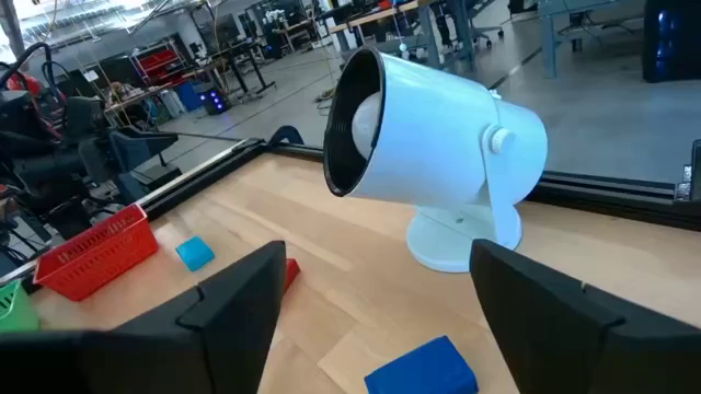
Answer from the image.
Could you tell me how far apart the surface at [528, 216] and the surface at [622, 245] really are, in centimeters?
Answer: Looks like 7.6 centimeters.
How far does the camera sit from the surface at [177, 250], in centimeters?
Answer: Depth: 47.2 centimeters.
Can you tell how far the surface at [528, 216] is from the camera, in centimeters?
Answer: Somewhere near 32.8 centimeters.
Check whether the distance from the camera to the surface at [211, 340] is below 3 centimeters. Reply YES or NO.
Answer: NO
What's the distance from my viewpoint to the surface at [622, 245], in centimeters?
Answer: 26.7 centimeters, roughly.
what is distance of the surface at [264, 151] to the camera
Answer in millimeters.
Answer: Somewhere near 780 millimeters.
